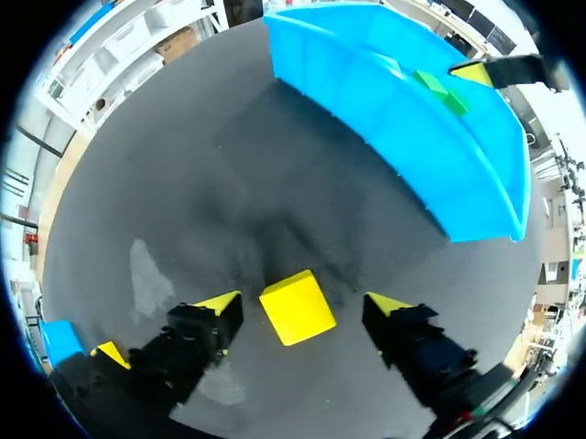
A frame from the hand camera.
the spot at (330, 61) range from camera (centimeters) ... 9.1
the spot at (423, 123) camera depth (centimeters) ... 8.0
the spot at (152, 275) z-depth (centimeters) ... 11.7
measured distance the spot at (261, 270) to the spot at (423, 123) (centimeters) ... 13.5
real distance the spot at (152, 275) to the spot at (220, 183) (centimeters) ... 9.5
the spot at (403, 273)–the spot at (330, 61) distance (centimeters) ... 15.8
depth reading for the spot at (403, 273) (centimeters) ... 12.7
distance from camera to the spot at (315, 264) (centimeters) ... 12.6
